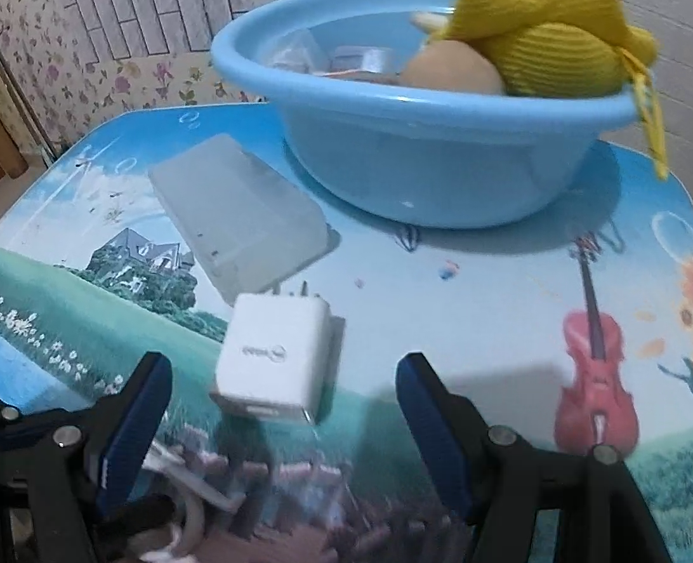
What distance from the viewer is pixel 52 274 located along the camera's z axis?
0.206 metres

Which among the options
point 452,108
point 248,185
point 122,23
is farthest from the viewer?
point 122,23

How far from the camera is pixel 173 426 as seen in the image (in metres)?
0.144

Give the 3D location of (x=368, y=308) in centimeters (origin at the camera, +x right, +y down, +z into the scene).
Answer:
(1.0, 1.2, 17.8)

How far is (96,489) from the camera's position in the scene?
59mm

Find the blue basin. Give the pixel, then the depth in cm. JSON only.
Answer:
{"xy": [416, 143], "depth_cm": 14.1}

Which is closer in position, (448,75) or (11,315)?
(448,75)

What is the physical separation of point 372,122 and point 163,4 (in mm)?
895

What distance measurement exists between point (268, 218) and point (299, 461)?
4.19 inches

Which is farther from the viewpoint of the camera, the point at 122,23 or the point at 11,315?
the point at 122,23

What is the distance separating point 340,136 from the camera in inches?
6.14

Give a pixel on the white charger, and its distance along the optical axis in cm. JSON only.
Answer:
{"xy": [277, 365], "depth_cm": 13.3}

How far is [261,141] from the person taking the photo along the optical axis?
27.8 cm

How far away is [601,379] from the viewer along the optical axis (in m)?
0.144

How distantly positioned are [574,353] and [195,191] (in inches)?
8.14

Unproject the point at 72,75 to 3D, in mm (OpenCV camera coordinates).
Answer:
(-872, -672, 902)

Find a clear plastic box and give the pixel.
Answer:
(238,219)

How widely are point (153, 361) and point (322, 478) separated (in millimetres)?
74

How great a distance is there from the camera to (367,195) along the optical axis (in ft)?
0.619

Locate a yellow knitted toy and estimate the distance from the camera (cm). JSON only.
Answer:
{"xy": [556, 35], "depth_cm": 10.8}

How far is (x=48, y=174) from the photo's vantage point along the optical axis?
29.8 centimetres
